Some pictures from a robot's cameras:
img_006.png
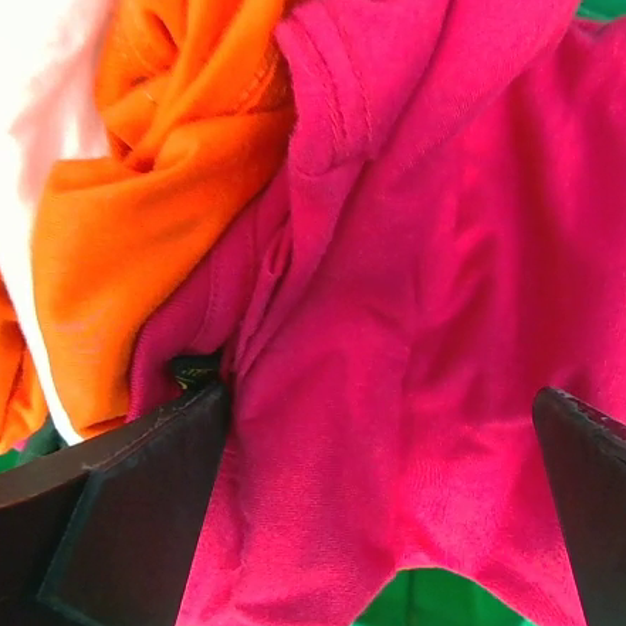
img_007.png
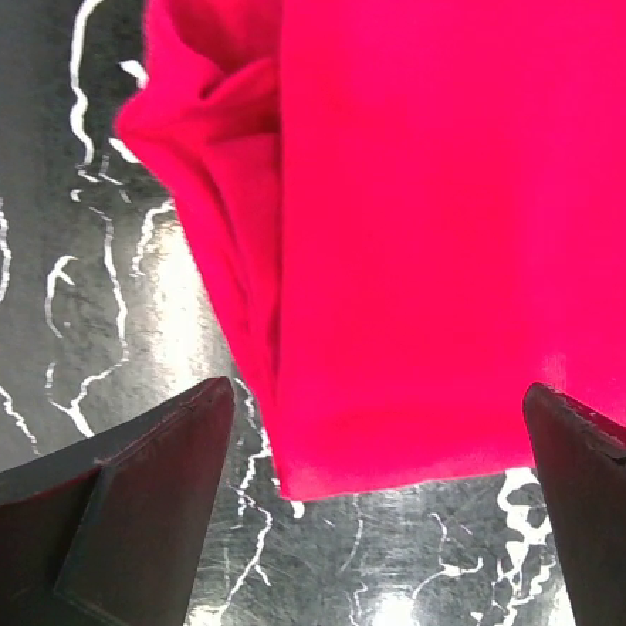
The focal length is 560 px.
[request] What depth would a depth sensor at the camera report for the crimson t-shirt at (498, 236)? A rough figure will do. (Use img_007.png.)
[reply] 6 inches
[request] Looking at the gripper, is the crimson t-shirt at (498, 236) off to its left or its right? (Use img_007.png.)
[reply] right
